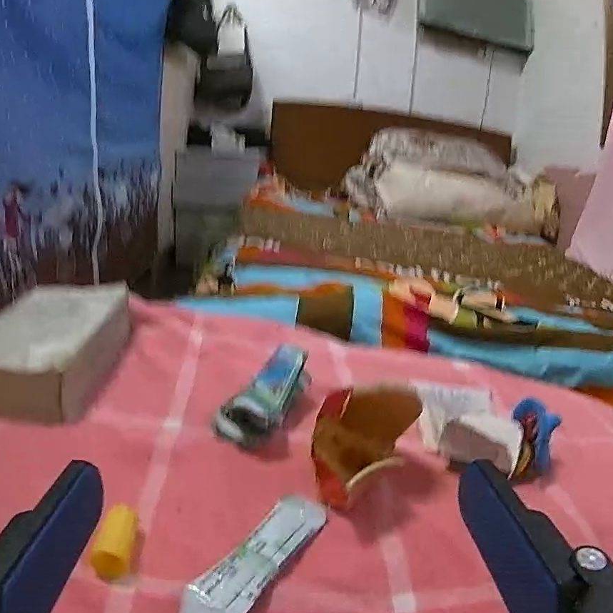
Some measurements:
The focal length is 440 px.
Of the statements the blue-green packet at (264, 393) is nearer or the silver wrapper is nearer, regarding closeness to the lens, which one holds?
the silver wrapper is nearer
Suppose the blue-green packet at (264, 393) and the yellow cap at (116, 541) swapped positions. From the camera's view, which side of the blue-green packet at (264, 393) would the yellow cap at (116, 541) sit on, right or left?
right
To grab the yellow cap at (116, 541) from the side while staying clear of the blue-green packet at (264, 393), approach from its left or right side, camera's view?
left
